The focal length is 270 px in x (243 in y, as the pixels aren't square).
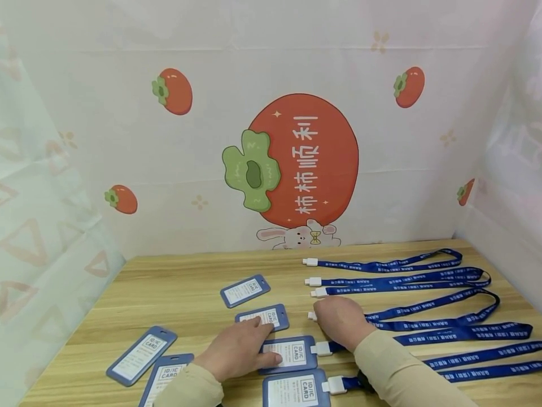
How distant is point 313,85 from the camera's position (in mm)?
560

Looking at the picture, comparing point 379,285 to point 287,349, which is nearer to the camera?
point 287,349

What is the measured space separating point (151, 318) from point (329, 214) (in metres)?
0.498

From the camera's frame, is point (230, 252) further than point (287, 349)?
Yes

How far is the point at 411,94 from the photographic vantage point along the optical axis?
57.3 cm

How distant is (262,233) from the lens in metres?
0.769

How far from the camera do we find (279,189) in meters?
0.693

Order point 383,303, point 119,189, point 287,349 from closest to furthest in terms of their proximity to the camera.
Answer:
point 287,349
point 383,303
point 119,189

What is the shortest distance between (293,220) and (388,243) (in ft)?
1.042

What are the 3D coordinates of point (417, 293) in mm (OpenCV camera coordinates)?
(349, 241, 593)

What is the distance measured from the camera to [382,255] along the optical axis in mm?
726

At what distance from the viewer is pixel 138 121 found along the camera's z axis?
60.5 cm

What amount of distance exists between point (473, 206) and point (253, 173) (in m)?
0.633

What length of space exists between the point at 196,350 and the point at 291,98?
23.83 inches

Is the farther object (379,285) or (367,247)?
(367,247)

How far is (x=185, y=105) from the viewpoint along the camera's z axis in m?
0.582

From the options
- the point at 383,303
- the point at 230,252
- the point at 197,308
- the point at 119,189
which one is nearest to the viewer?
the point at 383,303

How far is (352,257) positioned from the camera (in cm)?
73.2

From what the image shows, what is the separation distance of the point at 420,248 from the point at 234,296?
0.542 meters

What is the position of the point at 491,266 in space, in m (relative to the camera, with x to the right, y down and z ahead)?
(0.574, 0.186, 0.622)

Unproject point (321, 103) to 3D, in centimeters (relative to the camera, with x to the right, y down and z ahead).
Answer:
(11.2, -24.8, 58.2)

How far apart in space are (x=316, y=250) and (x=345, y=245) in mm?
96

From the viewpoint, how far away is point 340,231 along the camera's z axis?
0.759m
